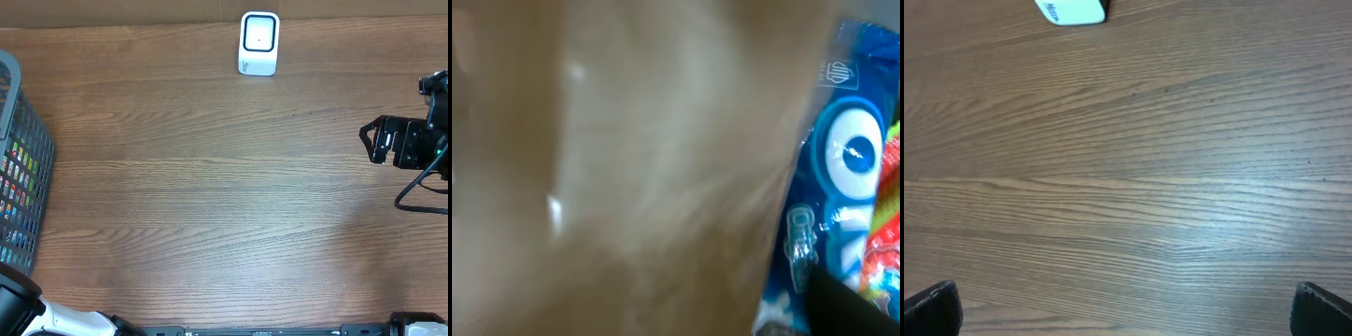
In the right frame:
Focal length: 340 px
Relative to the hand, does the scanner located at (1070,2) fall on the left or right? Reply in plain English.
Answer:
Measured against the claw, the scanner located at (1070,2) lies left.
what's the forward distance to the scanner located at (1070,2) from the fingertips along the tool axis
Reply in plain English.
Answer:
Along the gripper's pointing direction, the scanner located at (1070,2) lies ahead of the fingertips by 15.9 inches.
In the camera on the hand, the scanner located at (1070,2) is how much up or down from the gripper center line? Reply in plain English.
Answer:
Aligning the fingers with the scanner located at (1070,2), as seen in the wrist camera, takes a vertical move of 3.5 inches up.
